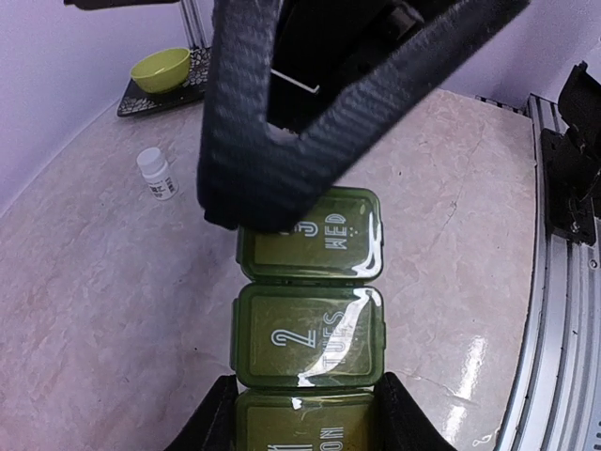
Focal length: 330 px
Prompt: From the camera, how far is the white bottle at (156, 174)?
(A) 208mm
(B) 128mm
(C) 338mm
Response: C

Prompt: please estimate depth for the spot at (58, 69)
(A) 430mm
(B) 250mm
(C) 739mm
(D) 146mm
Response: A

Prompt: Please compute the straight-line distance between the white bottle at (156, 174) and the spot at (209, 310).
(A) 234mm
(B) 163mm
Response: B

Prompt: Determine whether the spot at (213, 436) is located at a distance greater than 50mm from the camera.
(A) No
(B) Yes
Response: B

Prompt: Along the viewing direction, how far away is the spot at (310, 266)?
(A) 173mm
(B) 89mm
Response: B

Prompt: Please give distance of the spot at (310, 266) from the spot at (430, 229).
(A) 125mm
(B) 255mm
Response: B

Prompt: what is distance of the spot at (430, 229) to the camera
(A) 142mm
(B) 311mm
Response: B

Prompt: Out of the spot at (364, 368) and the spot at (209, 310), which one is the farther away?
(A) the spot at (209, 310)
(B) the spot at (364, 368)
Response: A

